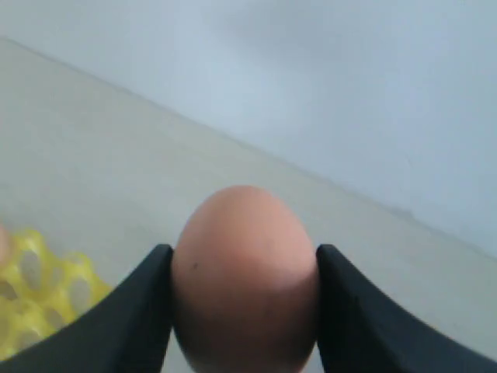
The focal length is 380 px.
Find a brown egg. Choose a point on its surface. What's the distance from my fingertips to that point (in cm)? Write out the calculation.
Where the fingertips would meet: pixel (245, 272), depth ≈ 12.0 cm
Brown egg: pixel (245, 279), depth ≈ 9.1 cm
Forward = object depth − fingertip depth = 9.1 − 12.0 = -2.9 cm
Right of the fingertips ≈ 0.0 cm
Down from the fingertips ≈ -0.6 cm
Straight-line distance = √(forward² + right² + down²) = √((-2.9)² + 0.0² + (-0.6)²) = 3.0 cm
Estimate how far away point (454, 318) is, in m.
0.336
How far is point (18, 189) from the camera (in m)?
0.406
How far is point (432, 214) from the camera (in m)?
0.408
